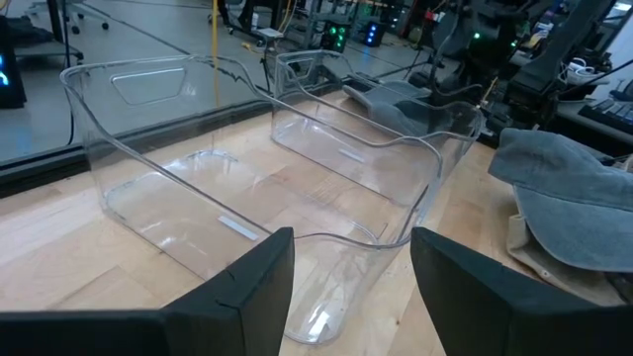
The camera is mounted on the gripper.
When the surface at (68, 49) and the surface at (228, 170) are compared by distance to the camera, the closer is the surface at (228, 170).
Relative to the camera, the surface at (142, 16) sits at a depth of 3.65 m.
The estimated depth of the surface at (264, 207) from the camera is 0.32 m.
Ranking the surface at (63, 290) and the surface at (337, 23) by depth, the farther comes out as the surface at (337, 23).
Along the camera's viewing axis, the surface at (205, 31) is 3.73 m out.
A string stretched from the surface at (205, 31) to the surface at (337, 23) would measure 1.57 m.
